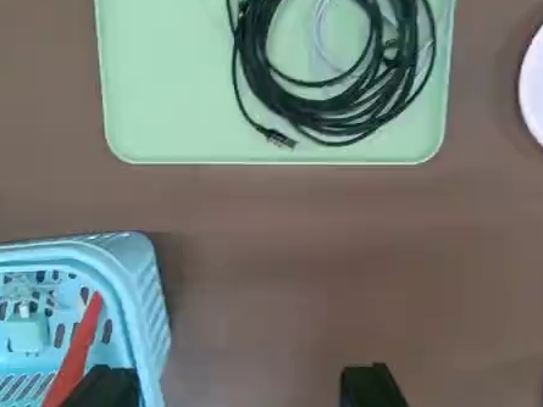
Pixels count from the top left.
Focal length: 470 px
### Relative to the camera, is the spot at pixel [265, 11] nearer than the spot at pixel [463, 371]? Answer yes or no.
yes

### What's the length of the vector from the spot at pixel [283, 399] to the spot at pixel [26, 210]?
about 0.402 m

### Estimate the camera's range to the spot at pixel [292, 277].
about 0.570 m

